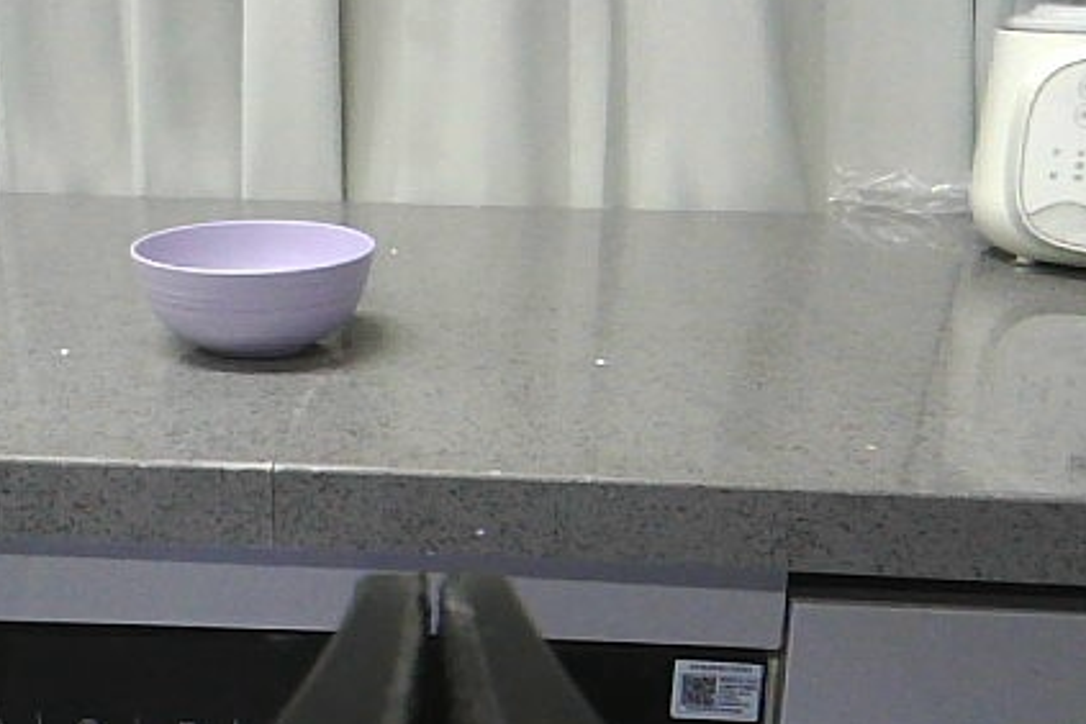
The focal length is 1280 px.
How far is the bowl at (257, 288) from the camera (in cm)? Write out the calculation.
True span ~ 11.4 cm
Edges: (145, 288), (363, 288)
Span in pixels = 363 - 145 = 218 px
Depth = focal length * true span / span in pixels = 1280 * 11.4 / 218 = 66.9 cm
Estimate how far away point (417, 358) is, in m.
0.701
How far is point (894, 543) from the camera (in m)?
0.539
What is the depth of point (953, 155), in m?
1.133
